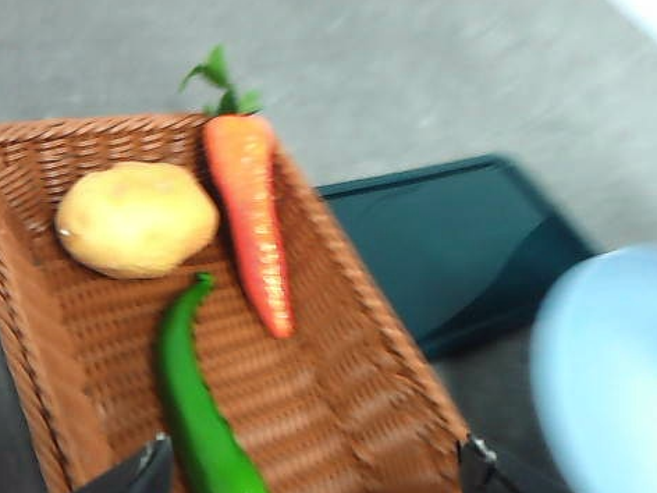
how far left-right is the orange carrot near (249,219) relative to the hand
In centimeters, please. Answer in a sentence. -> Laterally, the orange carrot near (249,219) lies away from the gripper tips by 4.1 centimeters left.
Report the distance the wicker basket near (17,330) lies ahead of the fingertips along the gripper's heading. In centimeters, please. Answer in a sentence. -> Depth-wise, along the approach, the wicker basket near (17,330) lies in front of the fingers by 15.4 centimeters.
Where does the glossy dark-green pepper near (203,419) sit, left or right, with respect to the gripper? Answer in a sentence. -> With respect to the fingers, the glossy dark-green pepper near (203,419) is located on the left.
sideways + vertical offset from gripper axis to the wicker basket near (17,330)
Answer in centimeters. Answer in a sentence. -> Aligning the claw with the wicker basket near (17,330) in the tool frame takes 13.6 centimeters left and 2.9 centimeters down.
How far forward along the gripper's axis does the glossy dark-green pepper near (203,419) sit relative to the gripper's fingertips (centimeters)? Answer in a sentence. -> The remaining forward travel before the fingers are even with the glossy dark-green pepper near (203,419) is 16.4 centimeters.
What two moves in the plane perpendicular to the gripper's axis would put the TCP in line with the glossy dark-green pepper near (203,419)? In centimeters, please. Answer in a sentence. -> To center the glossy dark-green pepper near (203,419) on the tool axis, the gripper moves 5.7 centimeters left and 8.0 centimeters down.
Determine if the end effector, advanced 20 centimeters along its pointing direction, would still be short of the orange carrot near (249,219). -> Yes.
